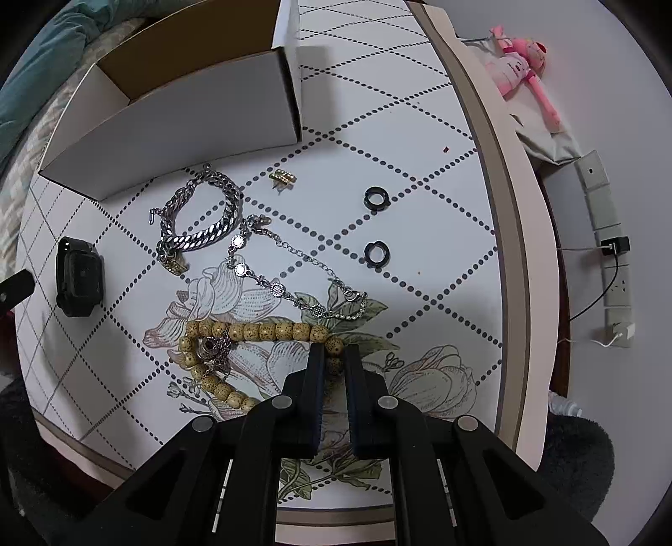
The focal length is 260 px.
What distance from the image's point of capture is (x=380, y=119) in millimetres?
139

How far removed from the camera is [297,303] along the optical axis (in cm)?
13.1

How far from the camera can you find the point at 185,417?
0.414 feet

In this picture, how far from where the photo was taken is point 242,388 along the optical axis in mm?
128

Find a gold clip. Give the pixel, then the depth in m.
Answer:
(282,177), 0.133 m

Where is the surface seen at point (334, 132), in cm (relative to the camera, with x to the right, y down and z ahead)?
(0.0, -9.3, 13.8)

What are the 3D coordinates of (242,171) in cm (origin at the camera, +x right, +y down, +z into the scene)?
(-5.4, -6.8, 13.7)

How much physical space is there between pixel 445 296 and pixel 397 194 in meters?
0.062

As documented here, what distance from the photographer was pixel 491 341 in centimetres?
12.9

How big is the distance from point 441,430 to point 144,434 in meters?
0.189

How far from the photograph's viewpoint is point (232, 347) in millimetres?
129

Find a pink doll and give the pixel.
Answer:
[523, 63]

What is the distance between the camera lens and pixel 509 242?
0.133m

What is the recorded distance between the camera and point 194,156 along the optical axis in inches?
5.04

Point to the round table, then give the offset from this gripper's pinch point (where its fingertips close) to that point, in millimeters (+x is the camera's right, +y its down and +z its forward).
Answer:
[420,139], offset (53, -128, 8)

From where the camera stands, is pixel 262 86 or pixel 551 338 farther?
pixel 551 338

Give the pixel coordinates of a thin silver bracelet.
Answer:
(290, 277)

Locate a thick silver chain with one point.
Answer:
(201, 218)

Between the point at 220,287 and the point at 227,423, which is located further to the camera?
the point at 220,287

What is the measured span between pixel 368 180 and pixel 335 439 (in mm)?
145

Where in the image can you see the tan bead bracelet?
(252, 332)

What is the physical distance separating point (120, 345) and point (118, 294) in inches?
1.40
